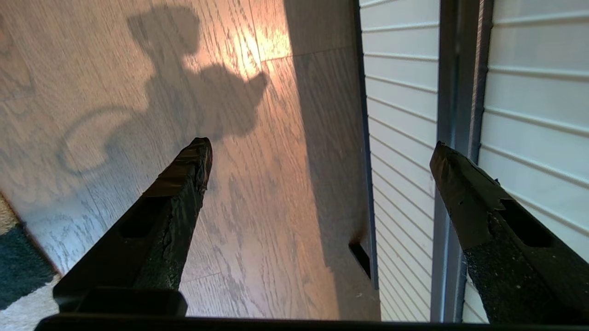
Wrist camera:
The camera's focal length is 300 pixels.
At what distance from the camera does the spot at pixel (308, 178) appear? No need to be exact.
46 cm

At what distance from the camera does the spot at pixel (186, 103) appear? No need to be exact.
38 cm

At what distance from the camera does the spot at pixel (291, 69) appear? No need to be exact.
40 cm

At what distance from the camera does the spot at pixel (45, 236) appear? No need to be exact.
40 cm

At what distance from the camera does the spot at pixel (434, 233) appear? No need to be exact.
21 cm

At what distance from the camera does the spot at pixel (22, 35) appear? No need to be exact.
32 cm

